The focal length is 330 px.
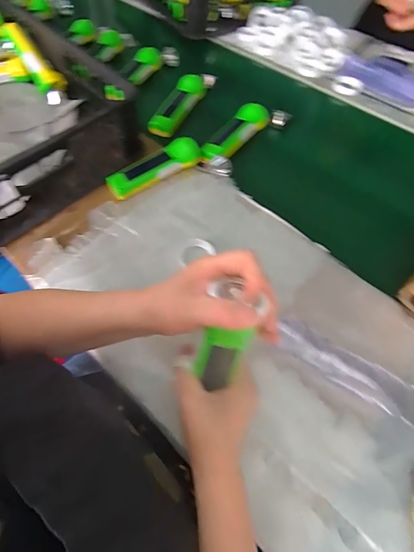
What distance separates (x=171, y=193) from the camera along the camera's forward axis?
53.3cm

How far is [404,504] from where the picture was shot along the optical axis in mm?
403

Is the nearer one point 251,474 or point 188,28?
point 251,474

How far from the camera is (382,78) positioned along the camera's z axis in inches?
26.74

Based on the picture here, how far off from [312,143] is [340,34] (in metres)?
0.280

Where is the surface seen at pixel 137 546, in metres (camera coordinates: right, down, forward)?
(-0.046, 0.166, 0.236)

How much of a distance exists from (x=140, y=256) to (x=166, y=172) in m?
0.160

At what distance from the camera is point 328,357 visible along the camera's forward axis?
18.07 inches

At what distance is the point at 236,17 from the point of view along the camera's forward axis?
733mm

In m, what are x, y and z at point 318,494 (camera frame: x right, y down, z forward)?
(0.113, 0.221, 0.398)

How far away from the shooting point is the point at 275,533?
38.1 cm

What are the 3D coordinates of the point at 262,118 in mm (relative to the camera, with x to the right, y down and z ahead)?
(106, -310, 610)

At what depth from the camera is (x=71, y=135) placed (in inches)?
16.34

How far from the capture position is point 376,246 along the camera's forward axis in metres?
0.775

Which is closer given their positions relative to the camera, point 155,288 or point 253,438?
point 155,288

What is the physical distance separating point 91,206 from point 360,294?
1.384 feet

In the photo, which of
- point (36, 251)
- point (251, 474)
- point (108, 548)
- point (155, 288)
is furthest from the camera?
point (36, 251)

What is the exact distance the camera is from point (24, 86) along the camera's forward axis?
1.823 feet

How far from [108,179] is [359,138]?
571 millimetres

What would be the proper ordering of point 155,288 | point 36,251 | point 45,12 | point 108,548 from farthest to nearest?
point 45,12
point 36,251
point 155,288
point 108,548

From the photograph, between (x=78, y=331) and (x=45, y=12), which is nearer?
(x=78, y=331)

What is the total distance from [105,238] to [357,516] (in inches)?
17.31

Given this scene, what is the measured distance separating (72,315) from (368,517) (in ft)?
1.195
